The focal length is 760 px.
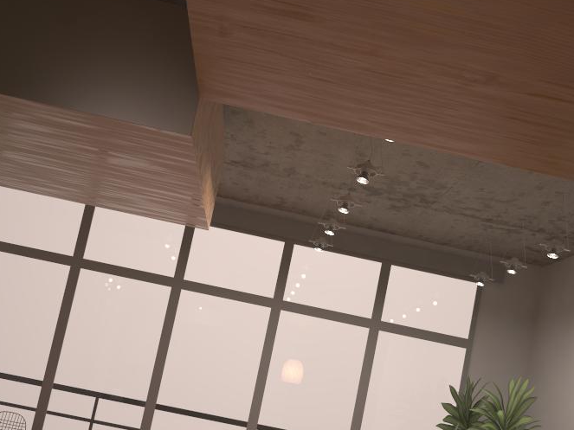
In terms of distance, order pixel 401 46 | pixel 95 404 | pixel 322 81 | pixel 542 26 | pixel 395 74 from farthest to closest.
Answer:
pixel 95 404
pixel 322 81
pixel 395 74
pixel 401 46
pixel 542 26

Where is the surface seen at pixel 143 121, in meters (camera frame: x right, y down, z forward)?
(-0.62, -0.40, 3.39)

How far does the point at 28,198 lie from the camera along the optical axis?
304 inches

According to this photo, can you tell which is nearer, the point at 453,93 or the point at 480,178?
the point at 453,93

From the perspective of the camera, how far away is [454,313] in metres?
7.77

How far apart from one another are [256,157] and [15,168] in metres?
2.07

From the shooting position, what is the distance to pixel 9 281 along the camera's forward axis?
24.8ft

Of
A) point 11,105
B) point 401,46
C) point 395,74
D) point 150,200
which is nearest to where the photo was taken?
point 401,46

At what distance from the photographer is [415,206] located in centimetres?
669

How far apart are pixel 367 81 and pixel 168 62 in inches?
39.7

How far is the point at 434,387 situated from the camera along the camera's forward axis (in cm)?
759

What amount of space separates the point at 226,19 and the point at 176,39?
89 cm

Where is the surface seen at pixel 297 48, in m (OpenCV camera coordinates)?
(0.04, -0.58, 2.75)

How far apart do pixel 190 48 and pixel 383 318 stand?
4.80 meters

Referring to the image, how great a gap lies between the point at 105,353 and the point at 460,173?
12.9 ft

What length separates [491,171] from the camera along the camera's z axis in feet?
17.8

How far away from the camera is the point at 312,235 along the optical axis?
7.80 m

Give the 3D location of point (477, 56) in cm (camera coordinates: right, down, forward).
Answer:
(62, -51, 253)

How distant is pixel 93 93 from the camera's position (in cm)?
341

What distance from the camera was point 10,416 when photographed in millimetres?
7267

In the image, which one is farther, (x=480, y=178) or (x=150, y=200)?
(x=480, y=178)

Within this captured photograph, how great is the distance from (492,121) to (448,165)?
8.20 feet

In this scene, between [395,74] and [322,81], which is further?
[322,81]
